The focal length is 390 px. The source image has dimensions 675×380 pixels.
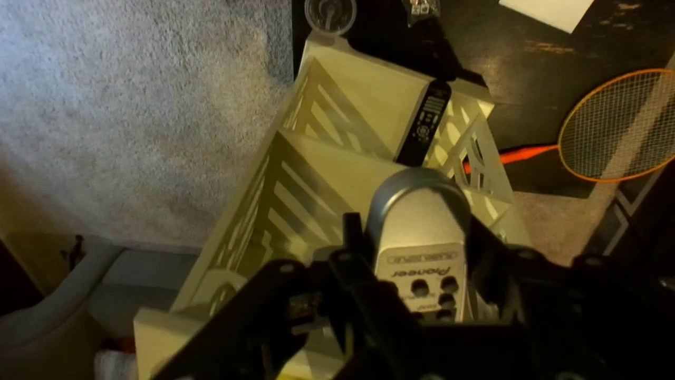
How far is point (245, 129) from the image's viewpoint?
5.069 ft

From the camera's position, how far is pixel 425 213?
0.143m

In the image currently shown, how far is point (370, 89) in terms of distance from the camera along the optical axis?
83.4 cm

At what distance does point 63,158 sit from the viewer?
5.694 feet

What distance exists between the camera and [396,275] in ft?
0.484

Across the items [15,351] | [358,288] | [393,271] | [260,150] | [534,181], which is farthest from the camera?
[15,351]

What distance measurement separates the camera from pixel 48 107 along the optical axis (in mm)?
1568

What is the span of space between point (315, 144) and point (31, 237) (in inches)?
90.02

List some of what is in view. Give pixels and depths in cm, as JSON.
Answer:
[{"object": "racket", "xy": [611, 126], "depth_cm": 92.4}, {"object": "black remote", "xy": [423, 124], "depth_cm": 84.2}]

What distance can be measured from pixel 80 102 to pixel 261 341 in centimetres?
180.8

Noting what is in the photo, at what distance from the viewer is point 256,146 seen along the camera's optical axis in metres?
1.597

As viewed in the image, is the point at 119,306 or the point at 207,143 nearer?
the point at 207,143

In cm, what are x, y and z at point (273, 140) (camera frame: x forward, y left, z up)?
(55.4, 9.5, 7.5)

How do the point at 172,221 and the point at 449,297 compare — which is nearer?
the point at 449,297

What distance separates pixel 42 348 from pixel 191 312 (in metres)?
1.769

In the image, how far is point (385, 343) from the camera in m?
0.080

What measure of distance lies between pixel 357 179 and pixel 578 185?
0.753 metres

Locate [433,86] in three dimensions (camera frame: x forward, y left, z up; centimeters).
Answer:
(80.1, -19.2, 22.0)
